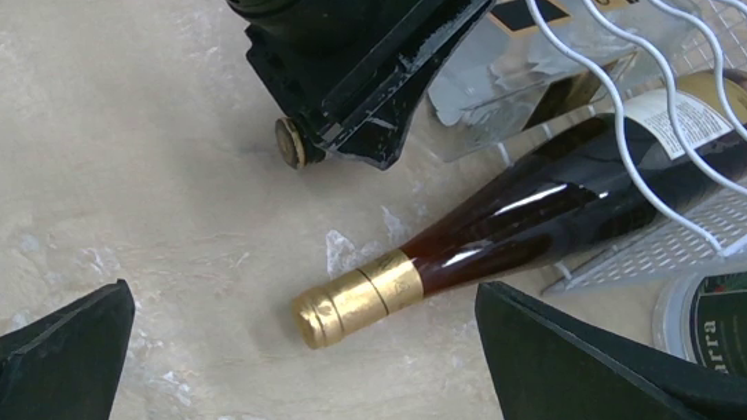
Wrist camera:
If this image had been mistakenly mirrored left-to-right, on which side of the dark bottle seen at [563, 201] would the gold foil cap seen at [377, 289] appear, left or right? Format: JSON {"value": "right"}
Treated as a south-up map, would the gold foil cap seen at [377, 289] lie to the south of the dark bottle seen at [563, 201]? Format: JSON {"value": "no"}
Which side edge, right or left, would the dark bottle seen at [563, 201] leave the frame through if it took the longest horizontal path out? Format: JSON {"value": "left"}
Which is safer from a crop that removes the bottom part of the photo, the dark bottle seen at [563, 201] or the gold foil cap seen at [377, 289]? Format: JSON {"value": "the dark bottle"}
